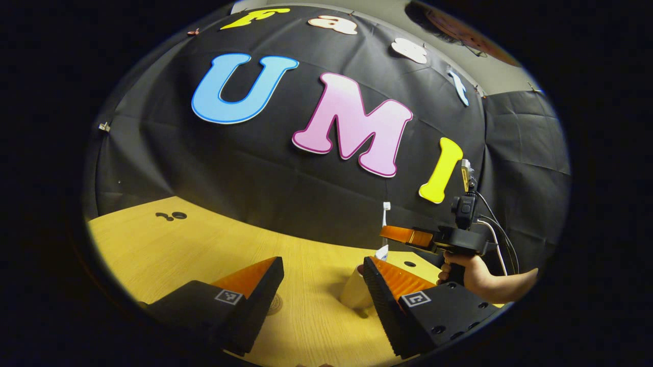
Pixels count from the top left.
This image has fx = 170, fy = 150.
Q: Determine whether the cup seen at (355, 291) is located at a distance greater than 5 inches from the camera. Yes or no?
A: Yes.
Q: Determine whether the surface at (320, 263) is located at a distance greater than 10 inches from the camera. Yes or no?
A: Yes.
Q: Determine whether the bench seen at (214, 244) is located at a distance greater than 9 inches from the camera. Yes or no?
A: Yes.
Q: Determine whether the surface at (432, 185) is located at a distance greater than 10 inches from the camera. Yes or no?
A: Yes.
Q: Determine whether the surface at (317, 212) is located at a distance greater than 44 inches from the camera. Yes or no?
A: No.
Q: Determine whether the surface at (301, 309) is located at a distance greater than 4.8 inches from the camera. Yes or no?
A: Yes.
